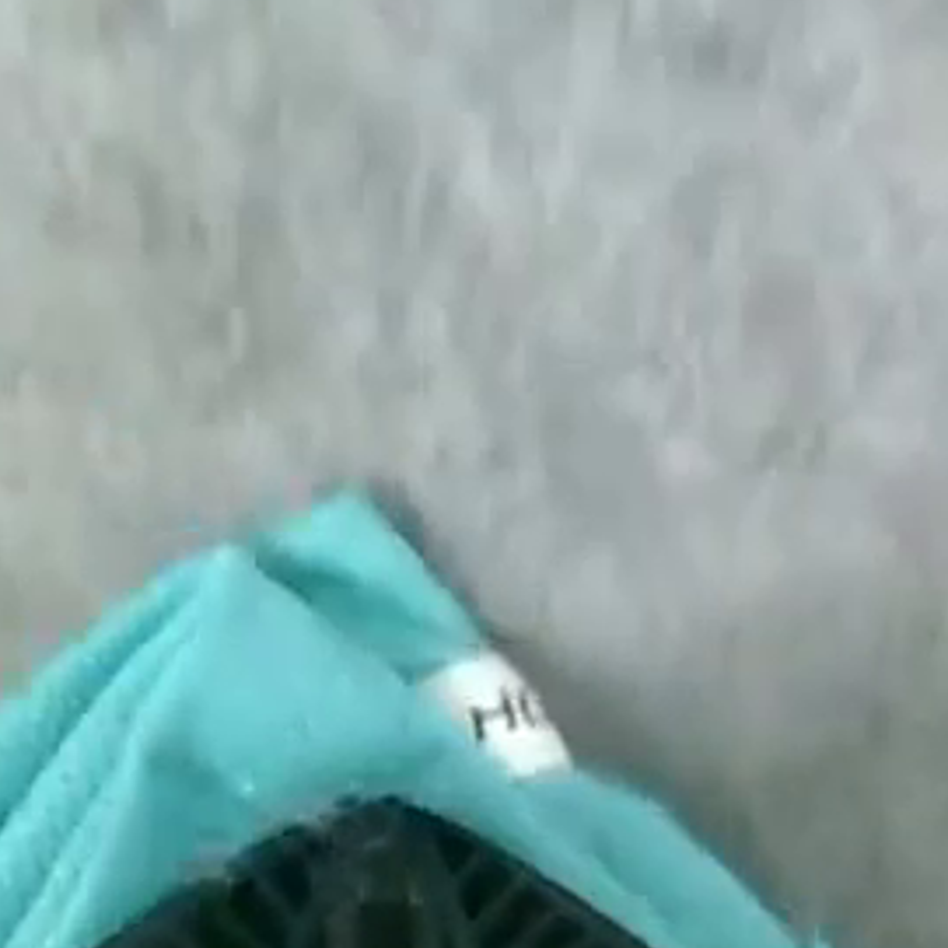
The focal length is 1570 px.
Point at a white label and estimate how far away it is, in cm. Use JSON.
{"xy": [498, 711], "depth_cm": 11.7}
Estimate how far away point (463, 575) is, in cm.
12.2
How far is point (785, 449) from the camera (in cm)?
12.2
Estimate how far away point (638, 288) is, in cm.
11.9
